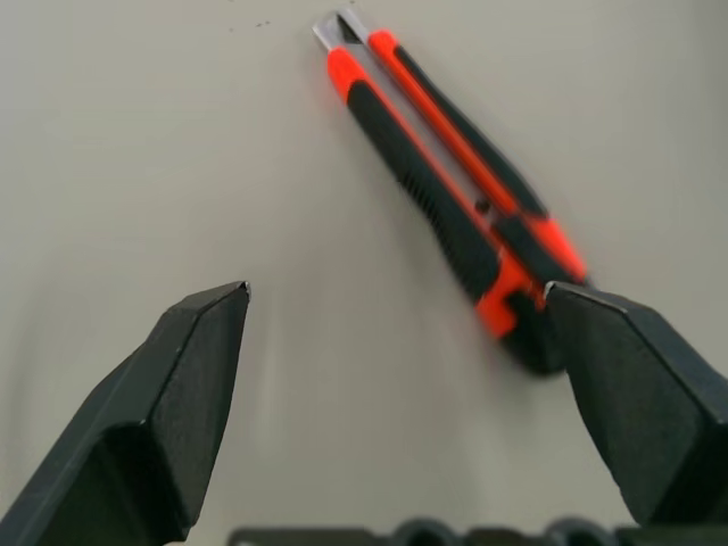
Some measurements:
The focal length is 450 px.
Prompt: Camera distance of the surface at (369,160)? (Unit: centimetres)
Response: I'd estimate 16.7 cm.

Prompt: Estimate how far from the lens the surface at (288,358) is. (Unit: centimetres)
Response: Approximately 13.8 cm.

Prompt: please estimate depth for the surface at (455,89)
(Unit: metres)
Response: I'd estimate 0.184 m.

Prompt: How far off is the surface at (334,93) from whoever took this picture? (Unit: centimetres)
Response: The surface at (334,93) sits about 17.6 cm away.

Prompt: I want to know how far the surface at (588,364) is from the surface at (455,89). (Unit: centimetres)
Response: The distance is about 13.6 cm.

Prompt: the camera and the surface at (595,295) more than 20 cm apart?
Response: nope

